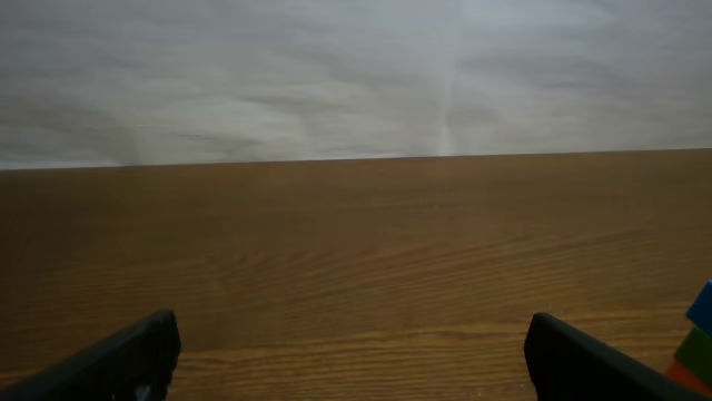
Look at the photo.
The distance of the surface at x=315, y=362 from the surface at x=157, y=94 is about 48.3 cm.
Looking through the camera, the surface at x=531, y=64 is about 61.1 cm away.
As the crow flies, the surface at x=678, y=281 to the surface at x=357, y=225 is 35.1 cm.
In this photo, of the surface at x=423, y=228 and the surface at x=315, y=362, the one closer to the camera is the surface at x=315, y=362.
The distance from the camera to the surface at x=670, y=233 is 46.0 cm.
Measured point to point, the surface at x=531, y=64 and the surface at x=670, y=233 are 33.1 cm apart.
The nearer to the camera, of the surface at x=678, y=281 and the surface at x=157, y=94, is the surface at x=678, y=281.
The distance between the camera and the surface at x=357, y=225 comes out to 46.2 cm.
